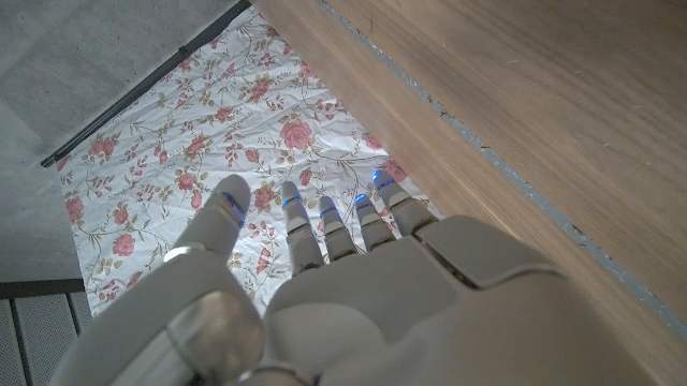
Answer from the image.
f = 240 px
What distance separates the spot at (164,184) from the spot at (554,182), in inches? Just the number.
32.5
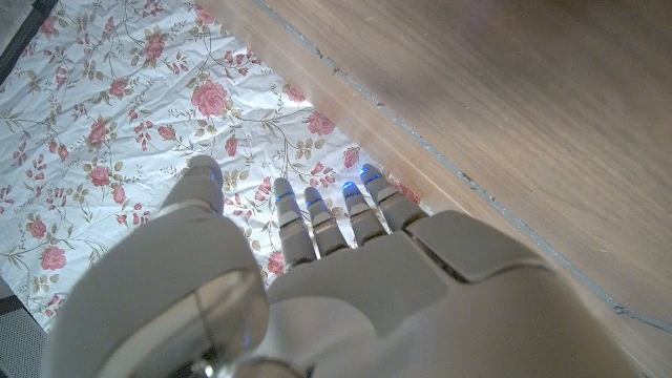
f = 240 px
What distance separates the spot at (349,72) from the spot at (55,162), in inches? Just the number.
31.8
